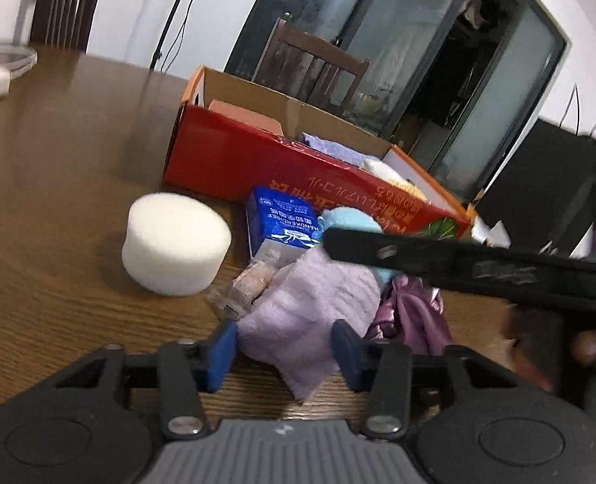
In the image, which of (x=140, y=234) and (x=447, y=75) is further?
(x=447, y=75)

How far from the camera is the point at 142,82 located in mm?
465

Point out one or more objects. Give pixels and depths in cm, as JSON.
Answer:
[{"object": "small wrapped packet", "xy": [249, 288], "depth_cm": 19.1}, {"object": "blue tissue pack", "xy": [281, 222], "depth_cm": 24.1}, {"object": "white foam cylinder", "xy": [176, 243], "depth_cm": 16.8}, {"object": "lilac towel", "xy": [310, 313], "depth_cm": 16.3}, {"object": "purple satin cloth", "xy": [412, 315], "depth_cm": 19.6}, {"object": "red cardboard box", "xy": [269, 159], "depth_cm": 26.8}]

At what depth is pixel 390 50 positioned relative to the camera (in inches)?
75.81

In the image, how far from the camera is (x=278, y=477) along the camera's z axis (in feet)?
0.138

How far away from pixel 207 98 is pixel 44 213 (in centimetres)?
31.5

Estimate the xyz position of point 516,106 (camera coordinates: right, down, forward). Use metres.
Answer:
(1.837, -1.135, 2.242)

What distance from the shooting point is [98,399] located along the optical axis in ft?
0.187

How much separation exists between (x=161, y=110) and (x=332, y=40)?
184.6cm

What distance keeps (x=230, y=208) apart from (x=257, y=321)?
0.456 ft

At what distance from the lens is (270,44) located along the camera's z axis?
1107mm

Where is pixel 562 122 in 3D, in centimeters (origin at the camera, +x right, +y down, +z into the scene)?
(236.4, -106.6, 218.8)

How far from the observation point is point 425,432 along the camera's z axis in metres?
0.053

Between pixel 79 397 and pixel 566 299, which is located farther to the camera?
pixel 566 299

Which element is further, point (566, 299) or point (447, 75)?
point (447, 75)

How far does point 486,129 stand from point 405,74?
881mm

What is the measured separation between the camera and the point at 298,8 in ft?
5.517

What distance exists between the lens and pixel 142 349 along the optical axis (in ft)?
0.468
